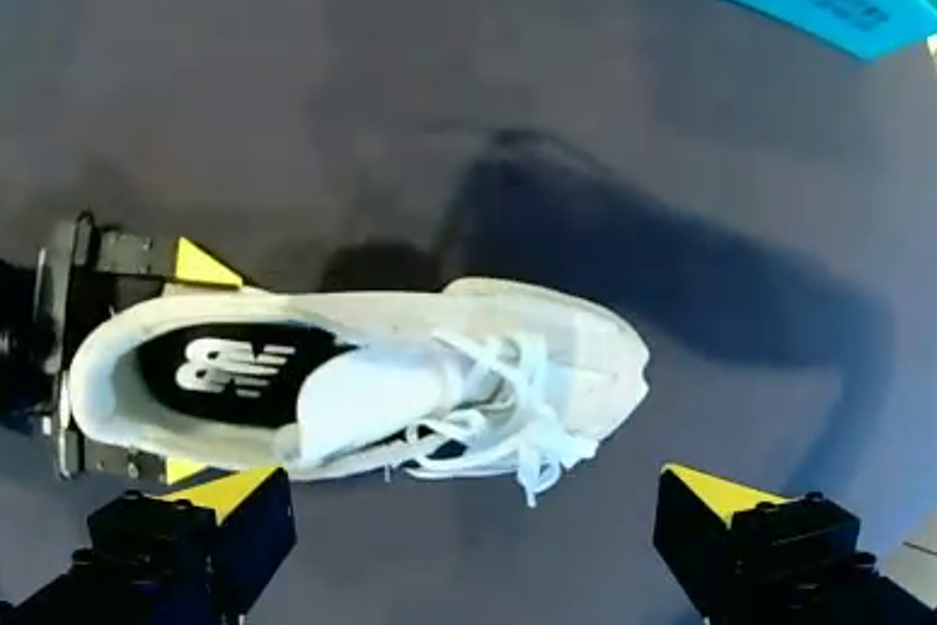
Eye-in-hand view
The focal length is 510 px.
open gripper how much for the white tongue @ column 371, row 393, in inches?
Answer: 1.4 in
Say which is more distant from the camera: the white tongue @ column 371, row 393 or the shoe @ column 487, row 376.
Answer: The shoe
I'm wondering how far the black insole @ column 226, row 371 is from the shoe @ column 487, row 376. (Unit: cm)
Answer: 13.0 cm
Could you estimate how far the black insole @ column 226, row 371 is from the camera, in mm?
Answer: 229 mm
